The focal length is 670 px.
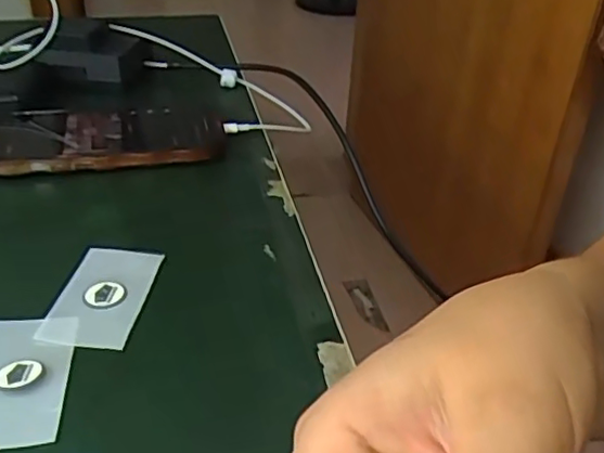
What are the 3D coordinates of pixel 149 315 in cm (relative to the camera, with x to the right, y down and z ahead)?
(-7.1, 4.1, 30.9)

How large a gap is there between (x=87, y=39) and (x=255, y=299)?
30.0cm

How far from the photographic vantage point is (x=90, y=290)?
324 millimetres

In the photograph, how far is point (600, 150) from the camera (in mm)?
1175

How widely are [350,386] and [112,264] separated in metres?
0.204

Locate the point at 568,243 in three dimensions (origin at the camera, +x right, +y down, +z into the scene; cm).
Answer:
(51.2, 3.2, 127.6)

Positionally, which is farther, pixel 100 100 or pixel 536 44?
pixel 536 44

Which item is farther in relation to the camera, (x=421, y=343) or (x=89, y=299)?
(x=89, y=299)

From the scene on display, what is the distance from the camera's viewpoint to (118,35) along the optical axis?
1.758 ft

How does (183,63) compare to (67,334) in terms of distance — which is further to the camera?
(183,63)

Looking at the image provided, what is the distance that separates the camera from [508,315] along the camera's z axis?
0.586 feet

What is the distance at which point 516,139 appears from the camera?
1.172 metres

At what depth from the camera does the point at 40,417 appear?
0.854 ft

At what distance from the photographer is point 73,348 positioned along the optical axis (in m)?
0.293

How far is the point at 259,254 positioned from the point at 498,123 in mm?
893

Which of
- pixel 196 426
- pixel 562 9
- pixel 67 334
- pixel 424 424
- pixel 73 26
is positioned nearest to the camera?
pixel 424 424

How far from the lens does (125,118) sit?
0.459 meters

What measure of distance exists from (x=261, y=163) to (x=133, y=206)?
0.327 feet

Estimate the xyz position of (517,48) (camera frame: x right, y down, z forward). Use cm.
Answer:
(34.8, -28.8, 107.2)

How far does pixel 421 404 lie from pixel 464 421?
14 millimetres

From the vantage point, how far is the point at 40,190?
16.28 inches

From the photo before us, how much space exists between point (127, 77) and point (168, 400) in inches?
12.71

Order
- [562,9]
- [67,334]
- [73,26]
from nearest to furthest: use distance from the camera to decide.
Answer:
[67,334]
[73,26]
[562,9]
